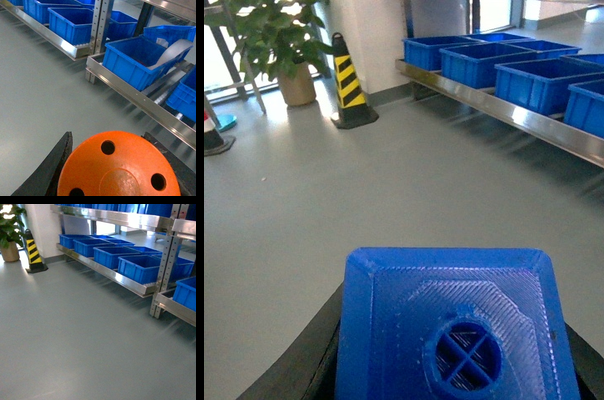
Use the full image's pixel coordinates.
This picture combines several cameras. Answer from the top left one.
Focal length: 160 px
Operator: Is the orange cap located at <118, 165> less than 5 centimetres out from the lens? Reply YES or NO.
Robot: NO
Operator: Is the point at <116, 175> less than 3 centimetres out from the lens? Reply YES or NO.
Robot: NO
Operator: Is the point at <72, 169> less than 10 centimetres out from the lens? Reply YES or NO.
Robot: YES
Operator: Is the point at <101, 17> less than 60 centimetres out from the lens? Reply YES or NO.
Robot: NO
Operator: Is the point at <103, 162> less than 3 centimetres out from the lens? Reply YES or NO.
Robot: NO
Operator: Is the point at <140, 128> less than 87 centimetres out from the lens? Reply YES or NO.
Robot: NO
